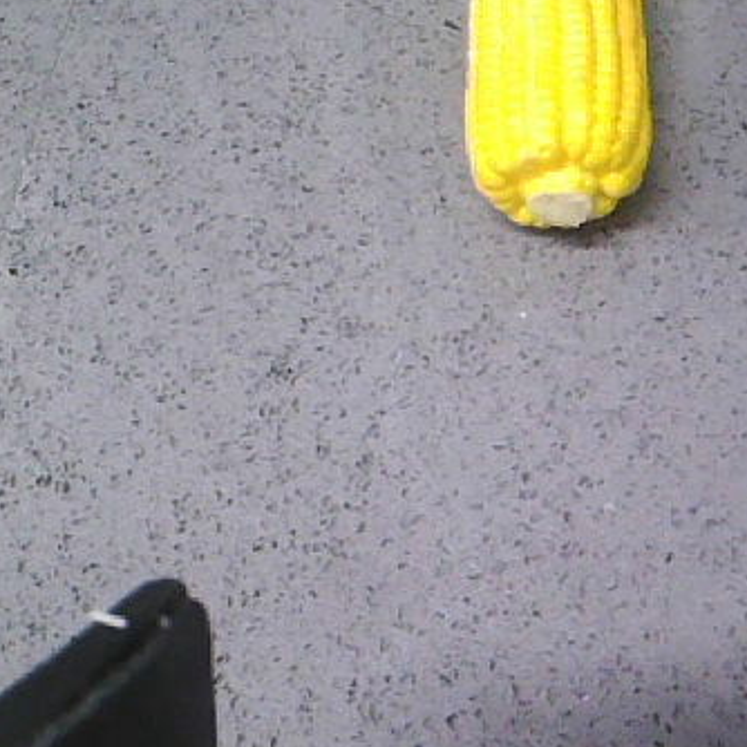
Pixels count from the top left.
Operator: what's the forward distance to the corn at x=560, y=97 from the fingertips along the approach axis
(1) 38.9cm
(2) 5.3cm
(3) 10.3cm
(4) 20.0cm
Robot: (4)
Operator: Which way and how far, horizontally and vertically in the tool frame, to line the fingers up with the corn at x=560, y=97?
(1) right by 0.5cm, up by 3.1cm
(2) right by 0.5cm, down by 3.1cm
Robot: (1)
